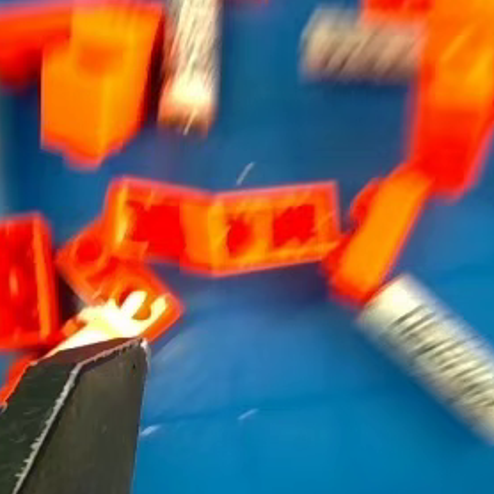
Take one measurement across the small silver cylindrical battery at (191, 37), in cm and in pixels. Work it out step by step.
True size ≈ 1.4 cm
Opposite edges: (165, 35), (218, 39)
Size in the image = √((218 − 165)² + (39 − 35)²) = 53 px
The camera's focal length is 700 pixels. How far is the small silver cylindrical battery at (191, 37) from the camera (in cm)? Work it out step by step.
Depth = focal length × true size / size in the image = 700 × 1.4 / 53 = 18.5 cm
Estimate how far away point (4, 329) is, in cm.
16.0
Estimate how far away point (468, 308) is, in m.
0.17
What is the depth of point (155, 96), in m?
0.18
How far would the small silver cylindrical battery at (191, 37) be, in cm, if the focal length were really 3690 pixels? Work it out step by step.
Depth = focal length × true size / size in the image = 3690 × 1.4 / 53 = 97.5 cm
